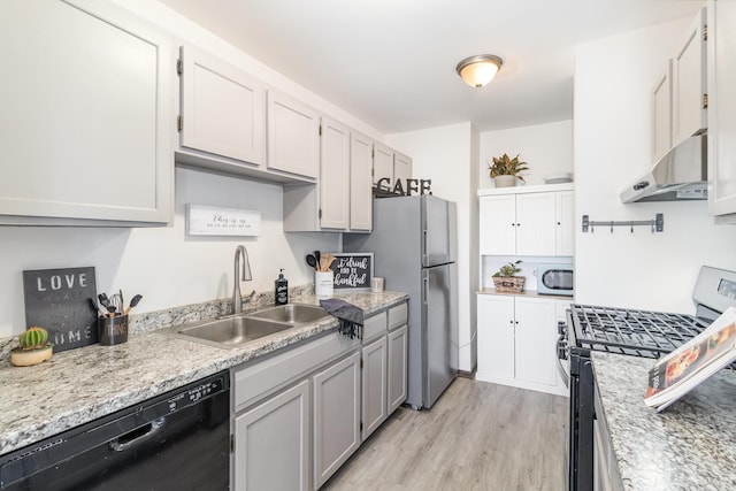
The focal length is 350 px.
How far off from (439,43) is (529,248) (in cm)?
201

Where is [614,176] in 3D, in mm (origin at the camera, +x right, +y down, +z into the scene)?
(1453, -407, 2070)

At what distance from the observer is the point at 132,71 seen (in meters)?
1.32

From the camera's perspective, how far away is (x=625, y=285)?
204 centimetres

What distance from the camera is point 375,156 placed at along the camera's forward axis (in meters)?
2.97

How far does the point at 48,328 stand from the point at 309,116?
165cm

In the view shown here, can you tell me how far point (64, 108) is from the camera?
1.14m

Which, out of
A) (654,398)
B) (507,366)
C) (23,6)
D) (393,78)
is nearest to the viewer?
(654,398)

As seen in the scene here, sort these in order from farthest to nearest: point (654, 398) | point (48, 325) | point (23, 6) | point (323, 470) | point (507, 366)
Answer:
point (507, 366), point (323, 470), point (48, 325), point (23, 6), point (654, 398)

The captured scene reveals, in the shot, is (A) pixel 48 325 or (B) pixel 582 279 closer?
(A) pixel 48 325

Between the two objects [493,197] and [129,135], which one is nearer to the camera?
[129,135]

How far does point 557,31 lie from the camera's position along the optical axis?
1.98m

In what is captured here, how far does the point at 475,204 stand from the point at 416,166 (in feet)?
2.37

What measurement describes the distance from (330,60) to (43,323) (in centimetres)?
204

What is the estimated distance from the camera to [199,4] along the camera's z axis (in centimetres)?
174

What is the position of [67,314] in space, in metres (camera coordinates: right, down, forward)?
(-1.17, 0.27, 1.37)

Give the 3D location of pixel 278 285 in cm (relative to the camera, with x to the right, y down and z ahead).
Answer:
(-58, 26, 230)

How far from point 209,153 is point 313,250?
1305 mm

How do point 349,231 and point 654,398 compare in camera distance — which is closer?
point 654,398

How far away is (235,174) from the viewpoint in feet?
6.82

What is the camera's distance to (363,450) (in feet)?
7.39

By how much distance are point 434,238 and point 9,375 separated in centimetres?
248

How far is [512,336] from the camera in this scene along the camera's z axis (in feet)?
10.5
